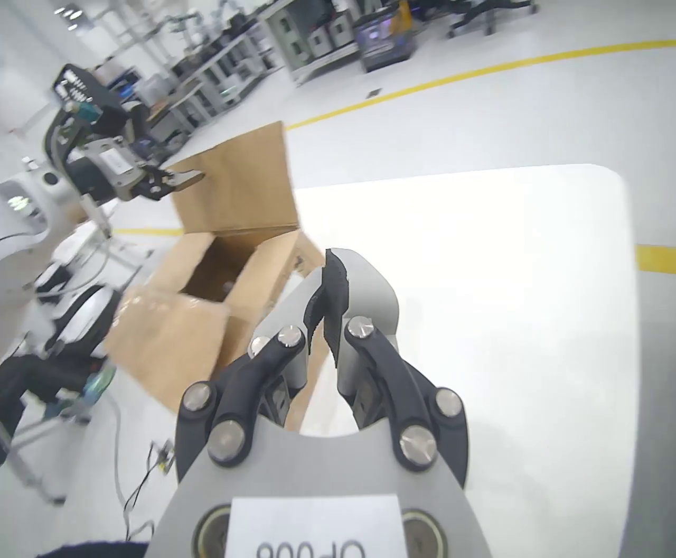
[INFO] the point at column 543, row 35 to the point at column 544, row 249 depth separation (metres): 1.22
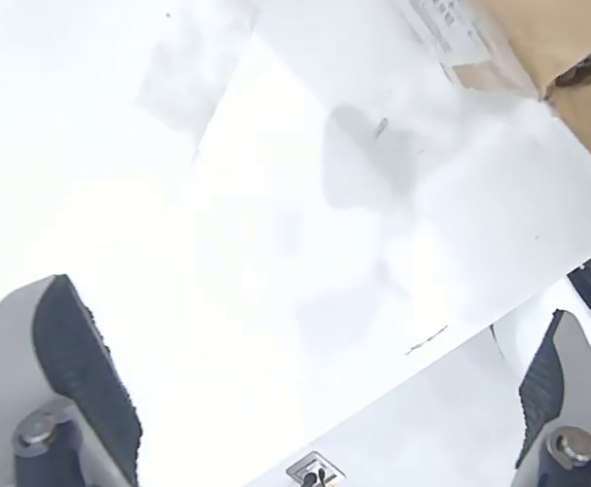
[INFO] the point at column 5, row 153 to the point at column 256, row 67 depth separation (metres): 0.04
